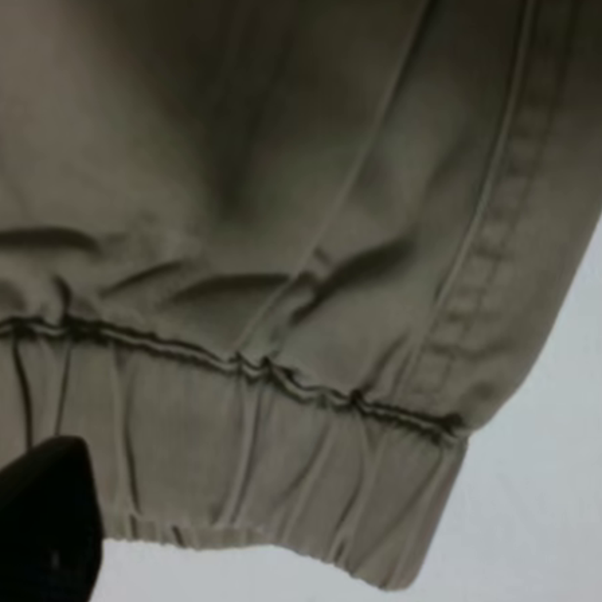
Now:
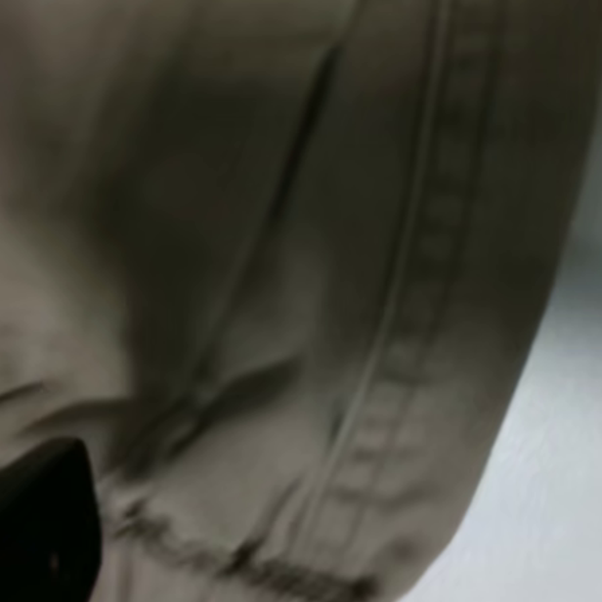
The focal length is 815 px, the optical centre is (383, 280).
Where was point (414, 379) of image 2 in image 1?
[501, 255]
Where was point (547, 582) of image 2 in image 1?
[595, 415]
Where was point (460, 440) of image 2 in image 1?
[533, 303]
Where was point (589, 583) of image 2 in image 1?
out of view
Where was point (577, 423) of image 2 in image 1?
out of view
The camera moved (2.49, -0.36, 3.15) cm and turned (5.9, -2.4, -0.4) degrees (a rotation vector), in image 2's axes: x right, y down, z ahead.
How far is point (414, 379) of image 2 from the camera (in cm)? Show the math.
In image 1: (501, 255)
Lens distortion: small
With the camera's turn undone = (501, 255) rotated by (-5.9, 2.4, 0.4) degrees = (536, 340)
Shift in x = 536 - 414 = 122 px
Pixels from centre = 536 - 383 = 153 px
Depth = (focal length * move right - pixels from centre * move ahead) / shift = (815 * 2.49 - 153 * 3.15) / 122 = (2029.35 - 481.95) / 122 = 1547.4 / 122 = 12.7 cm
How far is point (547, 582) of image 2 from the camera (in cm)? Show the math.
In image 1: (595, 415)
Lens distortion: small
With the camera's turn undone = (595, 415) rotated by (-5.9, 2.4, 0.4) degrees = (636, 507)
Shift in x = 636 - 547 = 89 px
Pixels from centre = 636 - 383 = 253 px
Depth = (focal length * move right - pixels from centre * move ahead) / shift = (815 * 2.49 - 253 * 3.15) / 89 = (2029.35 - 796.95) / 89 = 1232.4 / 89 = 13.8 cm
